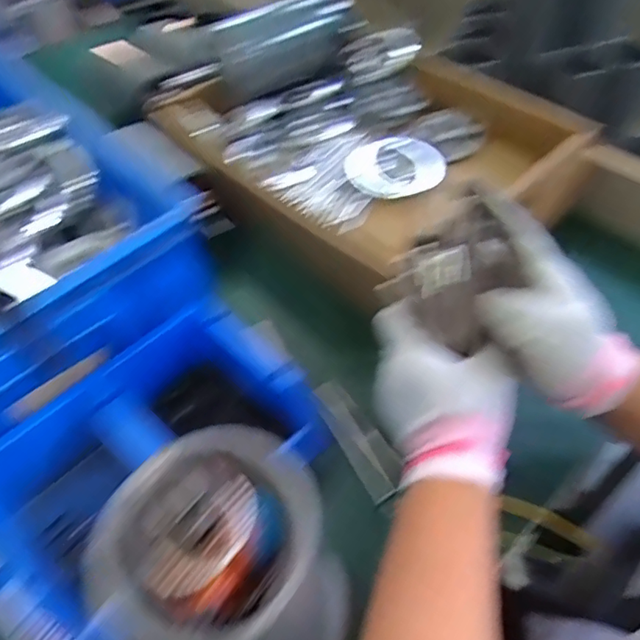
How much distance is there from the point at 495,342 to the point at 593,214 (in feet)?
1.039

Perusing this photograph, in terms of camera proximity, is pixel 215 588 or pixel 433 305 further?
pixel 433 305

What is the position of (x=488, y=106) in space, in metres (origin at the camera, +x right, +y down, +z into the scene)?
(0.178, -0.226, 0.581)

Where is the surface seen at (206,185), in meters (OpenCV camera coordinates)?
(-0.112, -0.133, 0.545)

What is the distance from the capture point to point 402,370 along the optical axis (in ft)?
1.169

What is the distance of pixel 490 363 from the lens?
1.138ft

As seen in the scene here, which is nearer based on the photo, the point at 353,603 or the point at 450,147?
the point at 353,603

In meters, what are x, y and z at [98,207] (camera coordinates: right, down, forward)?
(-0.194, -0.099, 0.481)

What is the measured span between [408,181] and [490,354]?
258 mm

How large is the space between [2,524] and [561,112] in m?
0.576

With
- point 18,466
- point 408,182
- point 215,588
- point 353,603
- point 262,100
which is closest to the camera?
point 215,588

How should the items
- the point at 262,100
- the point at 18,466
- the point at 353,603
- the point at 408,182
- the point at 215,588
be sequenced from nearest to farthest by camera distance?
1. the point at 215,588
2. the point at 353,603
3. the point at 18,466
4. the point at 408,182
5. the point at 262,100

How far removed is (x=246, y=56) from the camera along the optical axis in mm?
541

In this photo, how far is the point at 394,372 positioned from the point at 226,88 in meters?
0.381

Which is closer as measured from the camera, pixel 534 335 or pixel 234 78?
pixel 534 335

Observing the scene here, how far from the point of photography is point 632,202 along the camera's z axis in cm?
53.3

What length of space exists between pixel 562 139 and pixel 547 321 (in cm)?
29.9

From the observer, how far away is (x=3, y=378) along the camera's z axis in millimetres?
389

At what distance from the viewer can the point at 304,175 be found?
0.562 meters

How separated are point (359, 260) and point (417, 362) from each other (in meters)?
0.115

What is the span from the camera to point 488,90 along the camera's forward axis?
563mm

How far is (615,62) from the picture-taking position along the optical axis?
2.826ft

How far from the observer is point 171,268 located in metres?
0.428
